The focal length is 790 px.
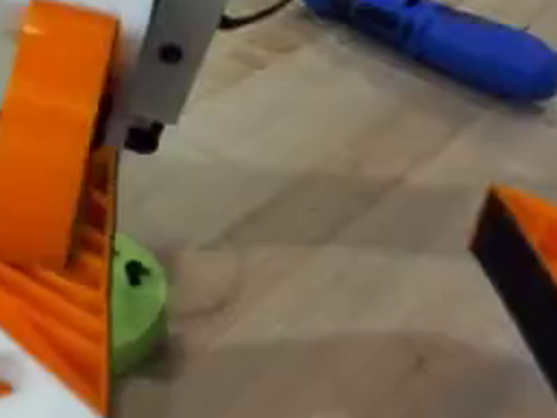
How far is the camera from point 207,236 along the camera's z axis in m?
0.434

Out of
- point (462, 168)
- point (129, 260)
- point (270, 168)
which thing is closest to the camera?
point (129, 260)

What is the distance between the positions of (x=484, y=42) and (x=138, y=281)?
1.087 ft

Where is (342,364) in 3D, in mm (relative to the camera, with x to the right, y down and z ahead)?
(28, 72, 385)

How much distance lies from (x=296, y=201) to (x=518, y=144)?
174 millimetres

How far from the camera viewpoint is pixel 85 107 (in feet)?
0.417

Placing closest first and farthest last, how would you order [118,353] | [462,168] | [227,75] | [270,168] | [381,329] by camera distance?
1. [118,353]
2. [381,329]
3. [270,168]
4. [462,168]
5. [227,75]

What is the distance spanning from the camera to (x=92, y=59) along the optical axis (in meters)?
0.135

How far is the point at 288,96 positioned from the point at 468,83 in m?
0.134

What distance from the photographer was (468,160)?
53.7 centimetres

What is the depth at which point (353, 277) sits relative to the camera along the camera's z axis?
0.433 metres

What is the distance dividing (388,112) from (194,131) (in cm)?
14.0

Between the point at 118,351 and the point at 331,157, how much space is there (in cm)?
22.3

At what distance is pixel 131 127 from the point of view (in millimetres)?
242

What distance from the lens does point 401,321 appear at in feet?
1.359

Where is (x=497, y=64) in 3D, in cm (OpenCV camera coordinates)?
(14.5, -9.9, 58.1)

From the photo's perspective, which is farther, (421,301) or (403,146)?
(403,146)

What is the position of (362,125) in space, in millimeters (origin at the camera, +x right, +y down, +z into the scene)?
(53, -56, 548)

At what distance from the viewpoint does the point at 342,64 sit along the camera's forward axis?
61.2 cm

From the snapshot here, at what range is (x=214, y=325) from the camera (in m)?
0.386

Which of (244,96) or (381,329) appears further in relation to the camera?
(244,96)

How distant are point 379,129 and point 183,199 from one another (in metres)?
0.159

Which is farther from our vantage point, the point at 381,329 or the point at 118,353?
the point at 381,329
